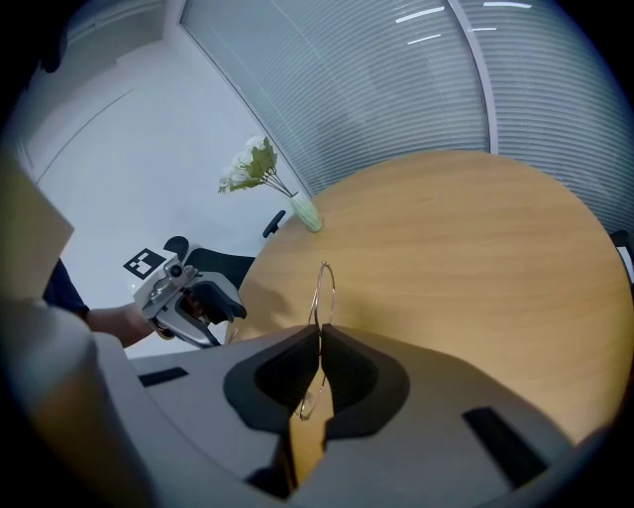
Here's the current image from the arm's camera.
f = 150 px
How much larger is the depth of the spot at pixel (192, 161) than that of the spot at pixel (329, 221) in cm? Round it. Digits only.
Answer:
23
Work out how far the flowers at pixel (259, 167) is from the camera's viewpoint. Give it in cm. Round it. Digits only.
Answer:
28
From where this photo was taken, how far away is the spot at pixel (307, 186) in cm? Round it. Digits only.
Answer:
106
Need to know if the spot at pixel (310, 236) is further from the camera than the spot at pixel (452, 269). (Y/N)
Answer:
Y
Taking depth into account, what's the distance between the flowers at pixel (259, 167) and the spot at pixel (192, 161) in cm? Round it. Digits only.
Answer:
86
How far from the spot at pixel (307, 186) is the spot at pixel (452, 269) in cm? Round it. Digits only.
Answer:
106
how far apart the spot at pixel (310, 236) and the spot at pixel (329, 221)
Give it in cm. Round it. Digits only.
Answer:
7
